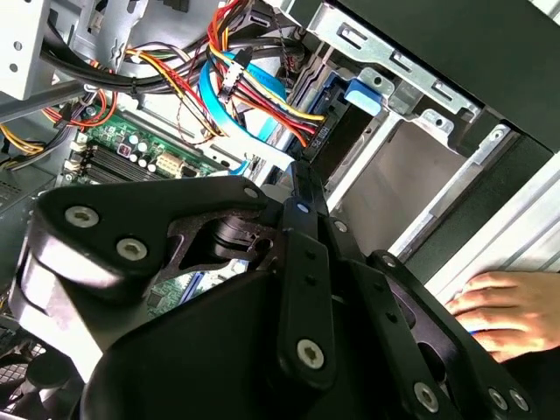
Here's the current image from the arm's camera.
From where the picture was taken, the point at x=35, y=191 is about 31 centimetres away.
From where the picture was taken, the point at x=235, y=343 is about 7 centimetres away.
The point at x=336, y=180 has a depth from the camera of 18 centimetres.
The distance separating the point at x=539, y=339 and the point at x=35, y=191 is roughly 52 centimetres.
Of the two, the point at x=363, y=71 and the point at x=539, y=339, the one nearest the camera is the point at x=363, y=71.
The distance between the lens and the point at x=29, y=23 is 14 centimetres.
